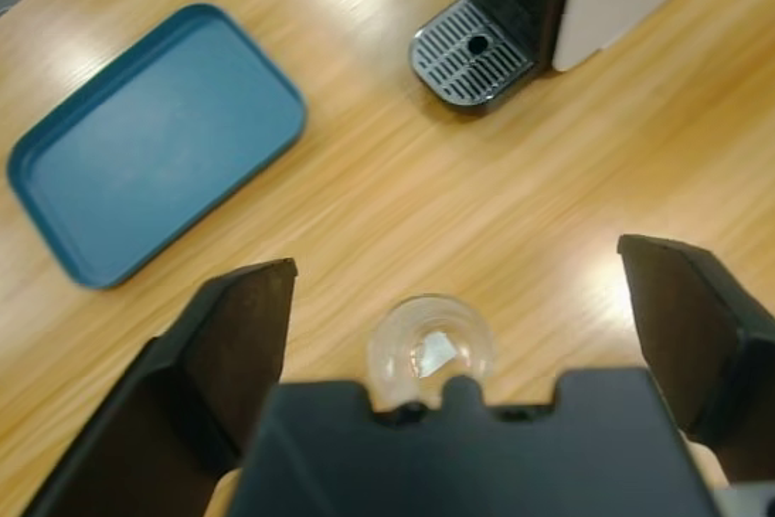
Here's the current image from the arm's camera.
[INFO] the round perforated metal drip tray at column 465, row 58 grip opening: 8.4 centimeters
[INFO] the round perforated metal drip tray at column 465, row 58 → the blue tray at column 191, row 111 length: 24.1 centimeters
